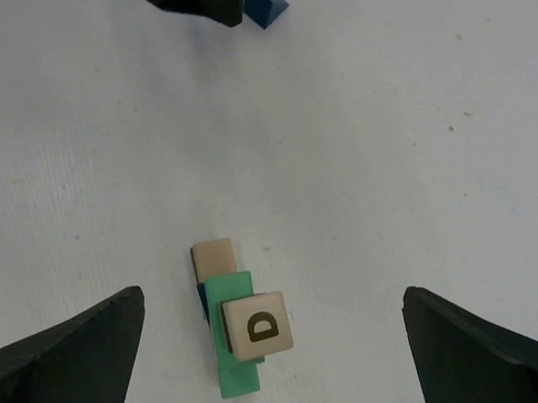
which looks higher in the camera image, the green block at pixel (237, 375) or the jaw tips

the jaw tips

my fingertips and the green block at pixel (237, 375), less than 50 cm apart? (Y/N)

Y

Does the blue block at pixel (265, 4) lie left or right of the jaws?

left

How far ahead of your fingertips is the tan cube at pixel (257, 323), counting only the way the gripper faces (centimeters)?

2.3

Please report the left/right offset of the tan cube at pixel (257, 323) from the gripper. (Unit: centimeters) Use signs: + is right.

-1.1

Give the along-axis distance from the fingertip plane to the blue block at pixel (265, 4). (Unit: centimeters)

33.4

